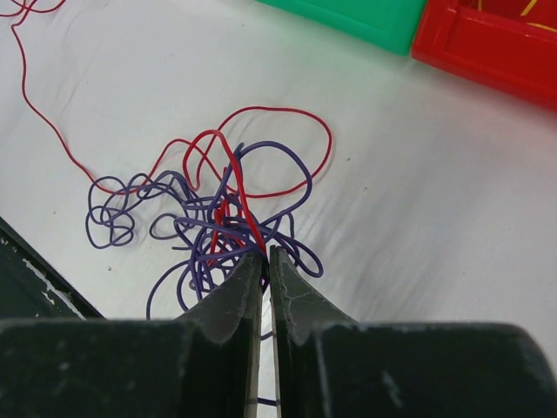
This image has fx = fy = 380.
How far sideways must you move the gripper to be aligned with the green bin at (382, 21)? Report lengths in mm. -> 60 mm to the right
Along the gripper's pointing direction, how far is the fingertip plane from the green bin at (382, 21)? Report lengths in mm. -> 116 mm
